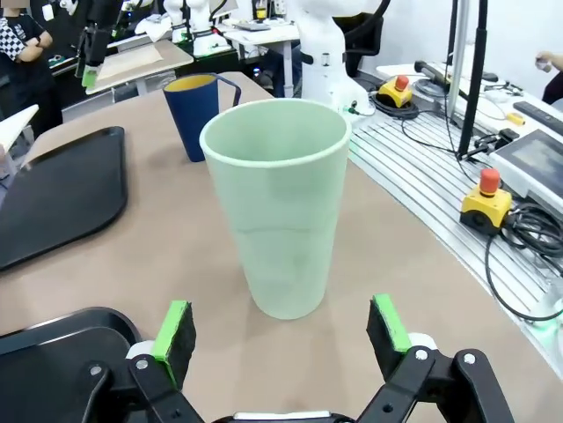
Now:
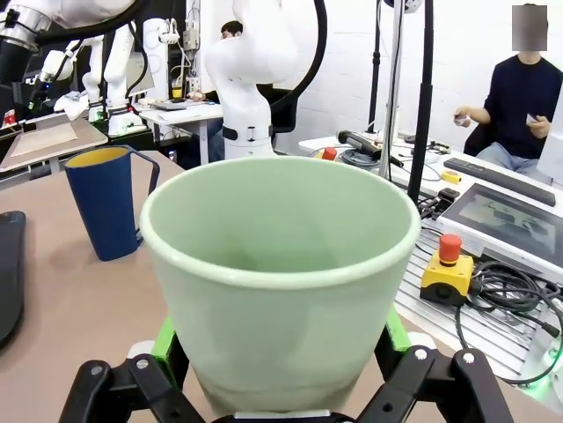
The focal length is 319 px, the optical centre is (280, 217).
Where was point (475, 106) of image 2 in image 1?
[556, 53]
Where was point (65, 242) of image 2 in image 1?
[160, 149]
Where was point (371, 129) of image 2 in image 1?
[450, 59]
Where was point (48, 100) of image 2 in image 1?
[130, 25]
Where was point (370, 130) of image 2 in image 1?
[449, 61]
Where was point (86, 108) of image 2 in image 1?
[169, 30]
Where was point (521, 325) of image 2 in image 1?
[546, 270]
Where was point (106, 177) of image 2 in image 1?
[198, 98]
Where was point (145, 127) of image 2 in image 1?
[230, 47]
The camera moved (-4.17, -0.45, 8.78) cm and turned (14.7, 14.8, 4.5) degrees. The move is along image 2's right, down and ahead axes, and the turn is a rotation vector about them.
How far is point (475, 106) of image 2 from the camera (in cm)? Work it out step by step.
In image 1: (556, 53)
Lens distortion: too large to triangulate
Depth by eye ≈ 181.2 cm
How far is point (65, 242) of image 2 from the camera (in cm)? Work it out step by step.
In image 1: (160, 149)
Lens distortion: too large to triangulate
Depth by eye ≈ 36.1 cm
